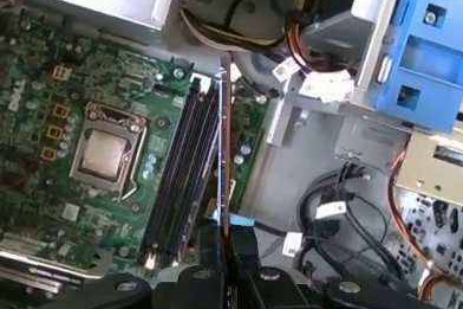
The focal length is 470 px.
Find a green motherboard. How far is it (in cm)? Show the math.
Pixel: (77, 111)
Edges: (9, 249), (76, 33)
Span in pixels = √((76 - 9)² + (249 - 33)²) = 226 px
Actual span ≈ 17.5 cm
Depth = focal length · actual span / span in pixels = 470 · 17.5 / 226 = 36.4 cm
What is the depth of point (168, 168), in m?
0.39
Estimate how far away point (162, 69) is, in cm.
38.7
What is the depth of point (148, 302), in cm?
10.8
